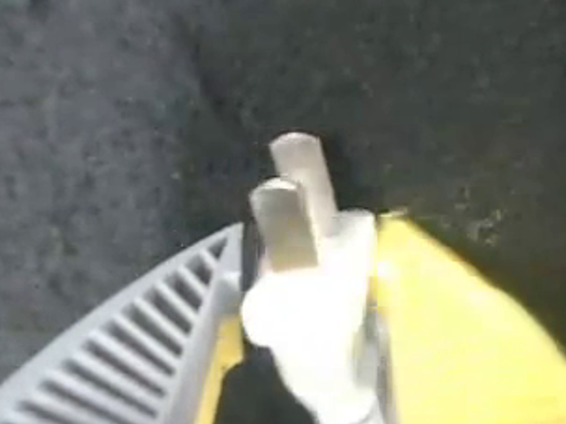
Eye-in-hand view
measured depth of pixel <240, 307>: 0.116 m
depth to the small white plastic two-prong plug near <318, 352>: 0.115 m
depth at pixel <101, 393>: 0.095 m
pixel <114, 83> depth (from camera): 0.114 m
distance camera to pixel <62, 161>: 0.119 m
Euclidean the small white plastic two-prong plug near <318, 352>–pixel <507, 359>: 0.025 m
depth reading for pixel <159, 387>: 0.097 m
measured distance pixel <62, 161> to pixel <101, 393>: 0.038 m
